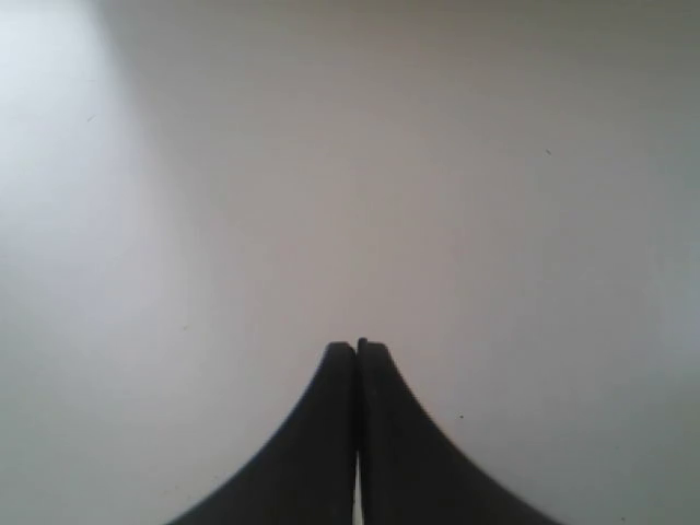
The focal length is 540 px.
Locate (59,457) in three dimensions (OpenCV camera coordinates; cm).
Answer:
(-12.4, 9.4, 23.3)

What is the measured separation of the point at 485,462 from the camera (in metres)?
0.23

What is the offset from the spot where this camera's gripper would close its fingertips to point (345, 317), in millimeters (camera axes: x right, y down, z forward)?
(-3, 11, 167)

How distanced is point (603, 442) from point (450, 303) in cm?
9.6

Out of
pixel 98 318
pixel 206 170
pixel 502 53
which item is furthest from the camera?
pixel 502 53

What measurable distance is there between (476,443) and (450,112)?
0.28 metres

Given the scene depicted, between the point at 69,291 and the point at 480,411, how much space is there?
0.23 m

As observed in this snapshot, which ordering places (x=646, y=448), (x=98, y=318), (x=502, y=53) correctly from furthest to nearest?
(x=502, y=53)
(x=98, y=318)
(x=646, y=448)

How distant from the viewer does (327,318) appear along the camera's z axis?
286 millimetres

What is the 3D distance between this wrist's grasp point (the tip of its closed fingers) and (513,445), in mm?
145

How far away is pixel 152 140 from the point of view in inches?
16.50

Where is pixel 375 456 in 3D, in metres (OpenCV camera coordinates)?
(0.004, 0.030, 0.075)

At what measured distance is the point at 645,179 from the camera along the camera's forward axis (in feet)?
1.21

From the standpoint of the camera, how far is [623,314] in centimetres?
28.6

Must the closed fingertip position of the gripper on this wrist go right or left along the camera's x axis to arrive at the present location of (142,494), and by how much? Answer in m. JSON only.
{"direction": "left", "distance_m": 0.085}

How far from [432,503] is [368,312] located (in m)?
0.23

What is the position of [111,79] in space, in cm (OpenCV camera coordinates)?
(-21.4, -14.4, 49.1)

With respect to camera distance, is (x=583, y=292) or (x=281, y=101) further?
(x=281, y=101)

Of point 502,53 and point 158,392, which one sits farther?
point 502,53

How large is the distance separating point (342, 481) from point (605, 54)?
1.737 ft

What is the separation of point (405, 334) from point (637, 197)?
193 mm

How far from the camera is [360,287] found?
0.30 metres

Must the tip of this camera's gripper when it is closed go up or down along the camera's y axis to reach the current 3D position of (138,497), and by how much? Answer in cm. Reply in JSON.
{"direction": "down", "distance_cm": 7.3}

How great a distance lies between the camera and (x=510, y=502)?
64 mm

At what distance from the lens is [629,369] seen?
0.858 feet

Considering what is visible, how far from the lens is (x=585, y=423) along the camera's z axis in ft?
0.79

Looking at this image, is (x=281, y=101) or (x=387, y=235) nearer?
(x=387, y=235)
